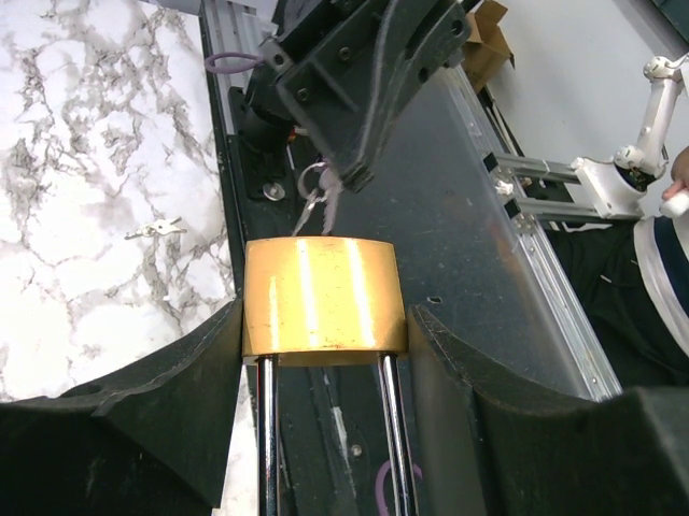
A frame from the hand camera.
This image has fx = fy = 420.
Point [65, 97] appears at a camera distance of 49.9 cm.
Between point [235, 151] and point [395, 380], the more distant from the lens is point [235, 151].
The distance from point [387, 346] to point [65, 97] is 55.1 cm.
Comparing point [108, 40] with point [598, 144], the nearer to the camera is point [108, 40].
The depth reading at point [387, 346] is 13.8 cm.
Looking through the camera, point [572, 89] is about 226.6 cm away.
